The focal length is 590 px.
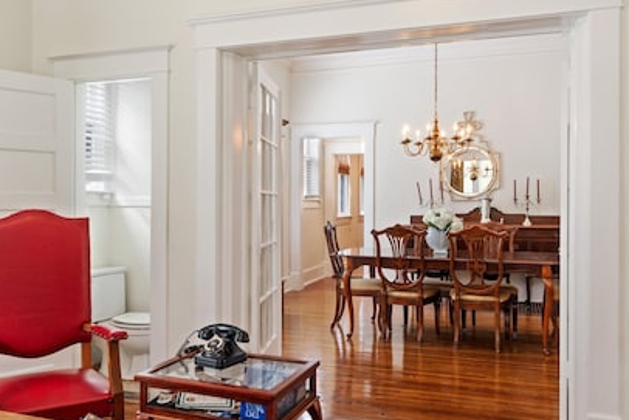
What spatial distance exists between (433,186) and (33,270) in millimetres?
5797

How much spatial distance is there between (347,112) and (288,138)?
0.92 meters

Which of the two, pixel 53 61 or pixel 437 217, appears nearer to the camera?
pixel 53 61

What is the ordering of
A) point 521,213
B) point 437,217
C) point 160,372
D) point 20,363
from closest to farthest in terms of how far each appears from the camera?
point 160,372
point 20,363
point 437,217
point 521,213

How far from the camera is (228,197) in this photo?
3.42m

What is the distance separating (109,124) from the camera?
184 inches

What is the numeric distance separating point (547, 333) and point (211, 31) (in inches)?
139

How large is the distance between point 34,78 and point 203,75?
1058 millimetres

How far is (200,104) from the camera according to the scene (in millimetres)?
3396

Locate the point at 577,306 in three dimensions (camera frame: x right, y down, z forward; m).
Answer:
(1.25, 0.46, 2.91)

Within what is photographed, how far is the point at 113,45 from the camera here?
357 cm

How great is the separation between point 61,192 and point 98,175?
2.97ft

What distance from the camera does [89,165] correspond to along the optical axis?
449 cm

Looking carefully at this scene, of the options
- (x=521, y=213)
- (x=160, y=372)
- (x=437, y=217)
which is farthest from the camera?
(x=521, y=213)

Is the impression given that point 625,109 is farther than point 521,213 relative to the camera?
No

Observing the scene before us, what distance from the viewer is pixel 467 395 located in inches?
151

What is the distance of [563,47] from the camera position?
3108mm

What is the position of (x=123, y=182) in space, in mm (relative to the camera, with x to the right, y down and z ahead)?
(-1518, -223, 4634)

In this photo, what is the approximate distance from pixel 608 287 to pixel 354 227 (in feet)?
29.4

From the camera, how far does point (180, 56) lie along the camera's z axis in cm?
346

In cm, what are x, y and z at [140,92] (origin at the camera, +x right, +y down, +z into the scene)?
(-139, -94, 464)

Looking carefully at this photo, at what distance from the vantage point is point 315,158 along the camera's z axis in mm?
9641

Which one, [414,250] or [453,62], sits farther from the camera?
[453,62]
